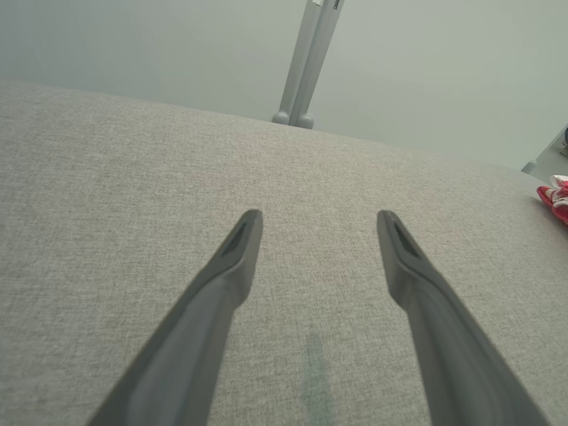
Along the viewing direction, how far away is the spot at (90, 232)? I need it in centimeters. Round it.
About 15 cm.
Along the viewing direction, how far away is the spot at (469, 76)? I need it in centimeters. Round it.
About 67 cm.
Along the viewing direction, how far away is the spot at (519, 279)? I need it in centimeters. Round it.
About 22 cm.
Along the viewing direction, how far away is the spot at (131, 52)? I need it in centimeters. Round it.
About 50 cm.
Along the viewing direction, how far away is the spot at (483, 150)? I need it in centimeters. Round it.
About 87 cm.
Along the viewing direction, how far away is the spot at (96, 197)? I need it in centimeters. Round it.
About 17 cm.
